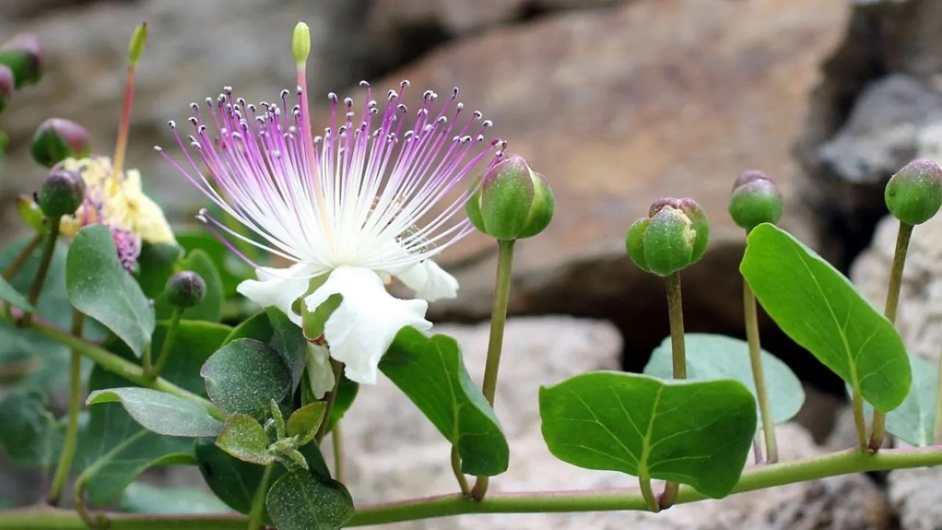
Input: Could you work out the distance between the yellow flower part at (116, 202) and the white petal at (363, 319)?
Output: 9.8 cm
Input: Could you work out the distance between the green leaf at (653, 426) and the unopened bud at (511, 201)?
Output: 4.3 cm
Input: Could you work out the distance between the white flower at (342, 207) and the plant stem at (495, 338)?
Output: 3.6 cm
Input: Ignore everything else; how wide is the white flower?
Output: 5.5 cm
